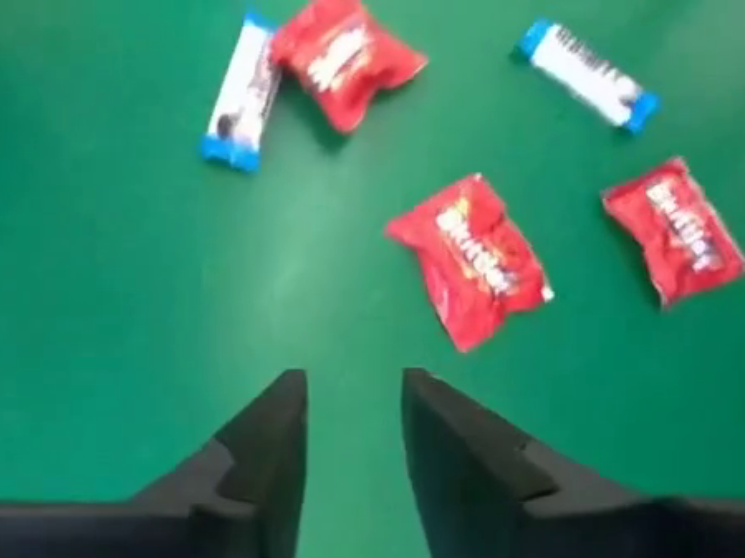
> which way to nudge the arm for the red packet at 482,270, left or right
right
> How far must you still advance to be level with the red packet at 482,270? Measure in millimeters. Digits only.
188
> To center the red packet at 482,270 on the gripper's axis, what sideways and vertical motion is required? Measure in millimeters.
84 to the right, 29 down
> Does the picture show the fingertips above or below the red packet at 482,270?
below
